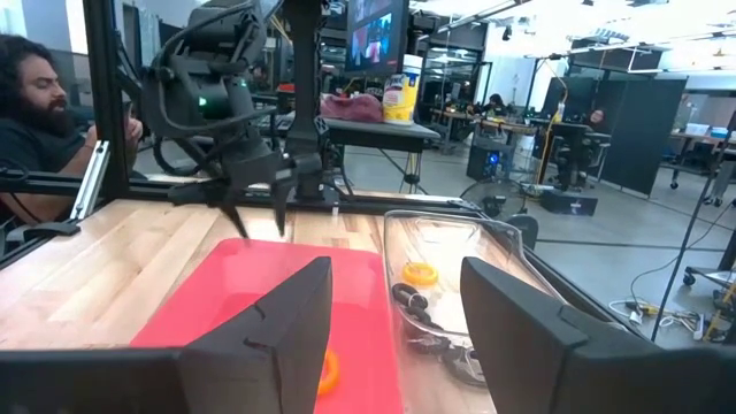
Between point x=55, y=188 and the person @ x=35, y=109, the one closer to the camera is point x=55, y=188.
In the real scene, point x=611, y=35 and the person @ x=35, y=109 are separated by 5.903 meters, point to point.
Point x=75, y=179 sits 0.706 meters from the camera.
